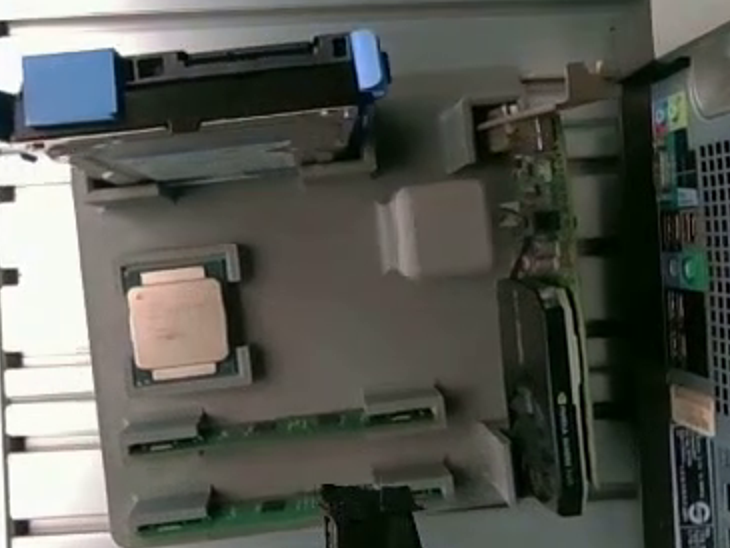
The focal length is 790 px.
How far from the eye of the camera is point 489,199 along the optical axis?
23.8 cm

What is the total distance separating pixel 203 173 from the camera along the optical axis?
320 mm

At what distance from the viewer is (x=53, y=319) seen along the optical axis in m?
0.37

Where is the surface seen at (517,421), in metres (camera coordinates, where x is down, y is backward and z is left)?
(0.063, -0.346, -0.065)

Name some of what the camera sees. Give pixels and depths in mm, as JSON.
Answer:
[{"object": "grey holder", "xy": [333, 315], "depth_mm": 370}]

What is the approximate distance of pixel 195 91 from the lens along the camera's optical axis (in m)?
0.22

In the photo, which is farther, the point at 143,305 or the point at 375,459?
the point at 375,459

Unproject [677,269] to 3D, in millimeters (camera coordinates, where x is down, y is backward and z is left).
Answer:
(-3, -357, -139)

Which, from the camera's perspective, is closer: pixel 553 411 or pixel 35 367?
pixel 553 411

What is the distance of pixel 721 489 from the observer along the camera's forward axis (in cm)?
36.9

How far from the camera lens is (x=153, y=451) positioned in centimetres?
34.8

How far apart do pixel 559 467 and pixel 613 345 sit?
105 millimetres

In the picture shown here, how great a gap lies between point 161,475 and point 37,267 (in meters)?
0.11

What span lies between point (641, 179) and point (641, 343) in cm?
7.8

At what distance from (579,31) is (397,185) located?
0.12 m

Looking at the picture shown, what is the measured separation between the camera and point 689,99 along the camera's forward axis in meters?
0.34

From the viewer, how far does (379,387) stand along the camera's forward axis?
0.37 m

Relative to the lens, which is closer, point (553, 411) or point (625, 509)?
point (553, 411)
